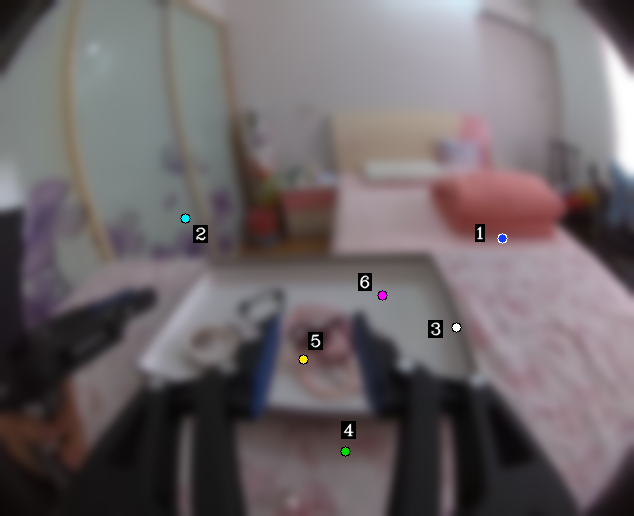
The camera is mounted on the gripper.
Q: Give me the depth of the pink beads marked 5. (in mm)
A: It's about 209 millimetres away.
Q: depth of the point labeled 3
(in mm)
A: Roughly 196 millimetres.
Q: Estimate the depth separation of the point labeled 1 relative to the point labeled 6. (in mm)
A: Estimated 622 millimetres.
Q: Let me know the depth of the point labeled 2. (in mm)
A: The camera is 1389 millimetres from the point labeled 2.
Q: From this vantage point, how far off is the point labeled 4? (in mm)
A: Estimated at 138 millimetres.
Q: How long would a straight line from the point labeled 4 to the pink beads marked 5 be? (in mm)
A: That's roughly 94 millimetres.
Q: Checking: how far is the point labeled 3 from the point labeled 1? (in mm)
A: They're about 1037 millimetres apart.
